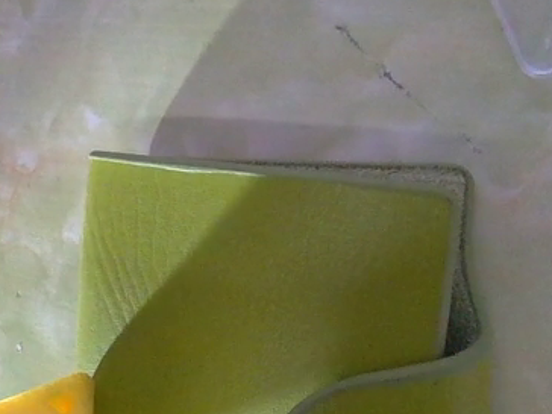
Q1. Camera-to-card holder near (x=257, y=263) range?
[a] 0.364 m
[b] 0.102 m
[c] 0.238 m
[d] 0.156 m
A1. b

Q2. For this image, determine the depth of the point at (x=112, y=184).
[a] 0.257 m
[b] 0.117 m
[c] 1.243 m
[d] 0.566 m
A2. b

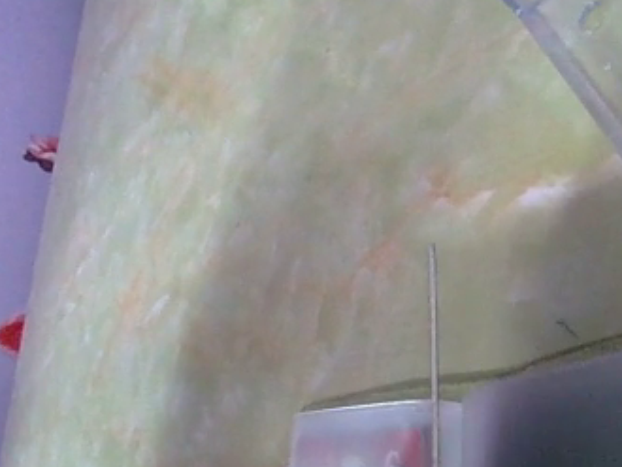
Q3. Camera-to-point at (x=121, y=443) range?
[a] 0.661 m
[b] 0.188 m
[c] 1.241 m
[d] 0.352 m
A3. d

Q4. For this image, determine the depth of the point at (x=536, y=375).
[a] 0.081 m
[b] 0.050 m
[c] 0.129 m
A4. c

